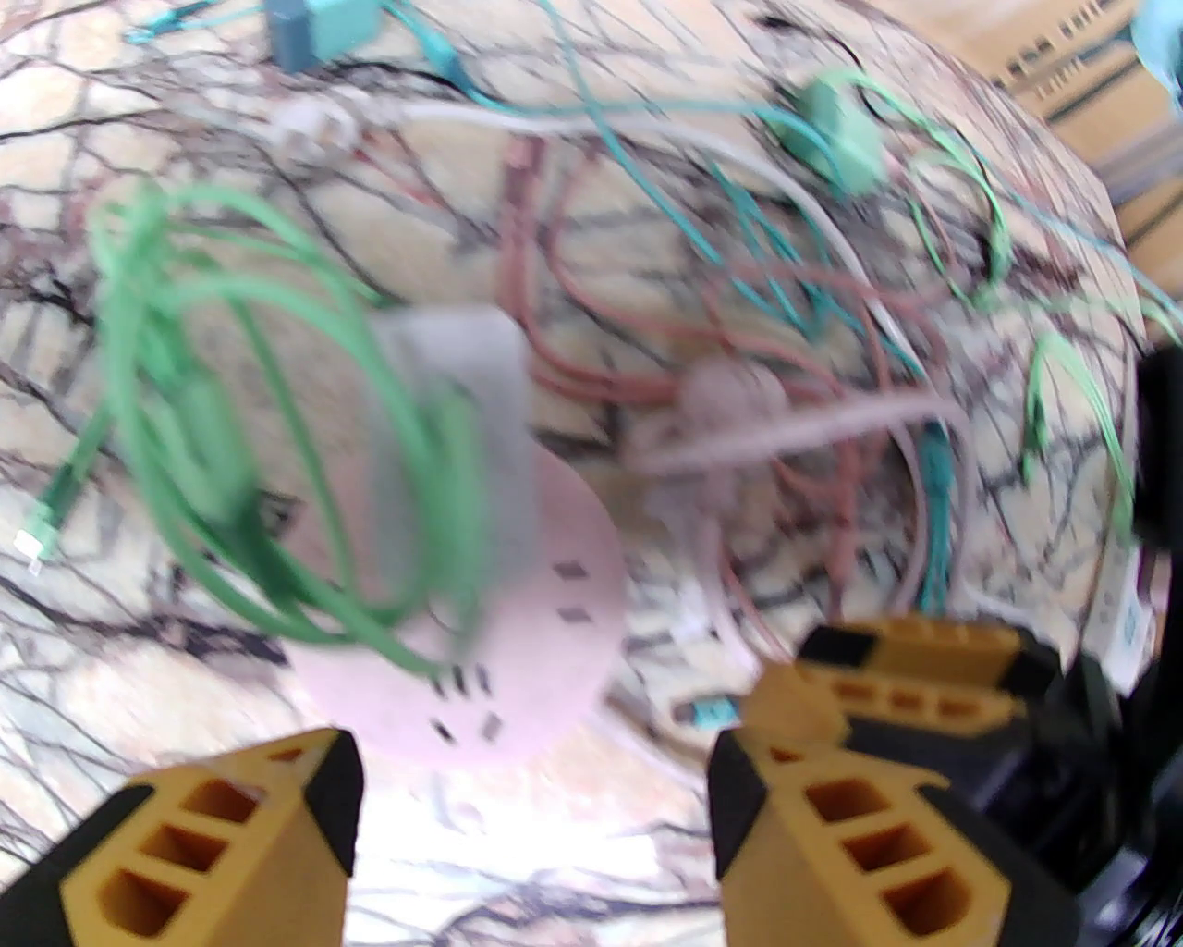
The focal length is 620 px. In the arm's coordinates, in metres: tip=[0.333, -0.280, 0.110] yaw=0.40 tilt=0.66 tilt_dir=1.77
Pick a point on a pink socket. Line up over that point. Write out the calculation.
Pink socket: at (545, 638)
Going straight down, the gripper lands at: (468, 667)
Error right in the image ≈ 0.022 m
Error up in the image ≈ 0.008 m
Image right, in the arm's axes = (cos(yaw), sin(yaw)) = (cos(0.40), sin(0.40)) = (0.921, 0.389)
Image up, in the arm's axes = (-sin(yaw), cos(yaw)) = (-0.389, 0.921)
Move = error right * image right + error up * image up = 0.022 * (0.921, 0.389) + 0.008 * (-0.389, 0.921) = (0.017, 0.016) m
Target = tip + move = (0.333, -0.280) + (0.017, 0.016) = (0.350, -0.264) m
Length of the move = sqrt(0.017^2 + 0.016^2) = 0.023 m
Lined up already (within 0.02 m)? 0.023 >= 0.02, so no
